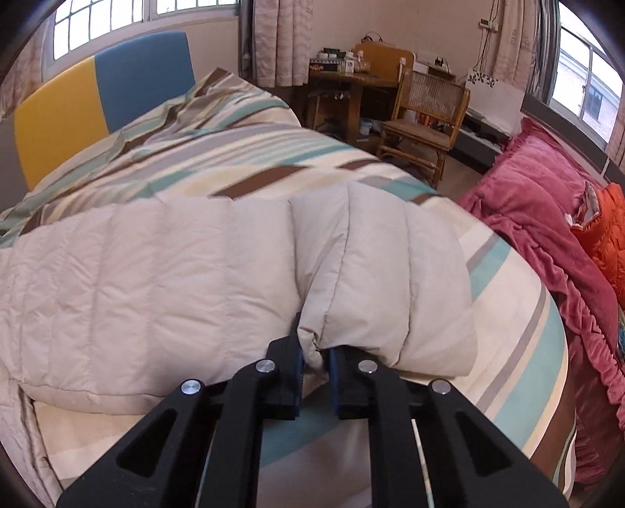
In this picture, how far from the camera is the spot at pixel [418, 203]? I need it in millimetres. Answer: About 250 mm from the camera.
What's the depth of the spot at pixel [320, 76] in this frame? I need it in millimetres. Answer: Roughly 1044 mm from the viewpoint.
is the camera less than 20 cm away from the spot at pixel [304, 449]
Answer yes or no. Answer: Yes
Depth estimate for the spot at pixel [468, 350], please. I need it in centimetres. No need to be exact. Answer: I'd estimate 11 cm.
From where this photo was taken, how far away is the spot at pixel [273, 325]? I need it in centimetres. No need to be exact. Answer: It's 13 cm away.
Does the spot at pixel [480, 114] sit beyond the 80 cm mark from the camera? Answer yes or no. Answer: Yes
